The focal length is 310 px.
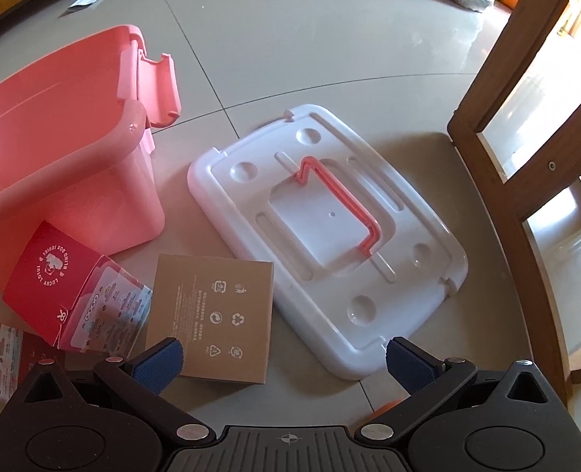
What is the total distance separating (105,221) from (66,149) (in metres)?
0.171

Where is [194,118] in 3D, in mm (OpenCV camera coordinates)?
(-121, -153, 371)

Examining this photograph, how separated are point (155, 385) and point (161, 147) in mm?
317

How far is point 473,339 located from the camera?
278 millimetres

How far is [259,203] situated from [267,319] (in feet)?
0.516

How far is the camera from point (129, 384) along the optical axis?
0.228ft

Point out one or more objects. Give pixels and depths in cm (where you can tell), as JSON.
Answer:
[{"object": "bin", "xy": [49, 157], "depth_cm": 29.4}, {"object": "wooden chair", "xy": [553, 182]}, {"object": "red box", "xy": [70, 283], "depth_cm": 16.1}, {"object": "brown cardboard box", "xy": [216, 316], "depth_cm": 16.4}]

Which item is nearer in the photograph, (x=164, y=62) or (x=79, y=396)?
(x=79, y=396)

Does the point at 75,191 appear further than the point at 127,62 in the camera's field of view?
No

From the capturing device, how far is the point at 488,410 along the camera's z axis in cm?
5.4

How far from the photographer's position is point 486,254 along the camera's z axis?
0.323 meters

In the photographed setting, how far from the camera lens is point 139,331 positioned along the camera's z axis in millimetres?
254

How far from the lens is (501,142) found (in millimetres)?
416

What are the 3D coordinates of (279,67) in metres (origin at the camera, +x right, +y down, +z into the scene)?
(-0.016, -0.255, 0.428)

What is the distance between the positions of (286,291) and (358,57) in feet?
1.376

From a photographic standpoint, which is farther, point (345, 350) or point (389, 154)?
point (389, 154)

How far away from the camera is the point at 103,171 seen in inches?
6.26

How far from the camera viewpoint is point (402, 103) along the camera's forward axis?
418 millimetres
